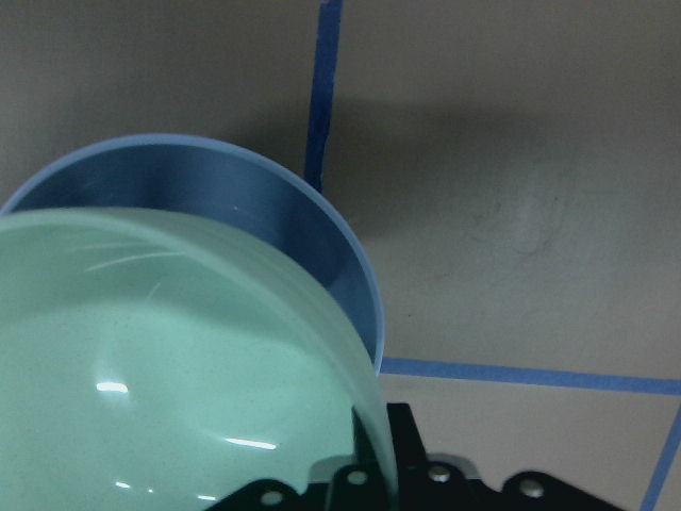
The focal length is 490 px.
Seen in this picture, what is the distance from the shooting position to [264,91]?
8.92 inches

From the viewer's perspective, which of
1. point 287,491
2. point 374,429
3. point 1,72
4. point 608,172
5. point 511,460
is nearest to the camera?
point 287,491

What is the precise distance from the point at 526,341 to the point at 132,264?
208 mm

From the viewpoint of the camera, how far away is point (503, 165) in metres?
0.245

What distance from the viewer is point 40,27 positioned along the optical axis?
21.2 cm

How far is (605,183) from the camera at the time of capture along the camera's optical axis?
9.87 inches

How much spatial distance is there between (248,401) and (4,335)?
0.287 ft

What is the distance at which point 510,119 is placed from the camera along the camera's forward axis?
9.36 inches

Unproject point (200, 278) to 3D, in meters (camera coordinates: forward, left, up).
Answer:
(0.179, 0.052, -0.008)

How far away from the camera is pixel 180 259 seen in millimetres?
175

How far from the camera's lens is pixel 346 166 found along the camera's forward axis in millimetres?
239

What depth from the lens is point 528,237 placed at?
25.7 centimetres

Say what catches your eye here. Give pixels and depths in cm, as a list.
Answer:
- green bowl (159, 373): 18.9 cm

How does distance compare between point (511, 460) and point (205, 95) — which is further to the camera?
point (511, 460)

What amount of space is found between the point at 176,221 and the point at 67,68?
0.369ft

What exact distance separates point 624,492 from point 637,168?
208 millimetres

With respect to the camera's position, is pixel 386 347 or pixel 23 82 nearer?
pixel 23 82

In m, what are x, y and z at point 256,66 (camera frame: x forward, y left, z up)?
(0.223, 0.039, 0.086)
